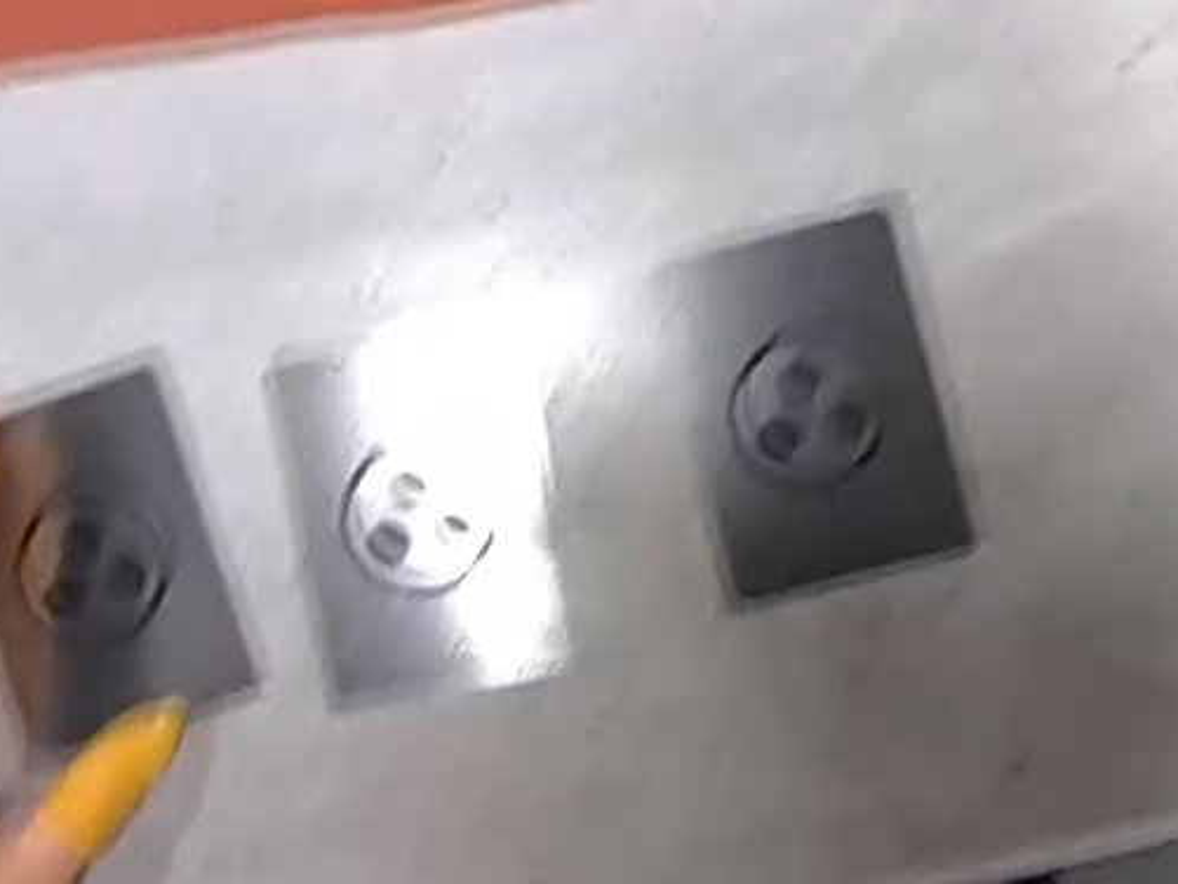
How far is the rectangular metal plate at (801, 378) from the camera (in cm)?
35.3
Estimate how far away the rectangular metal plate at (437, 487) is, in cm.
35.5
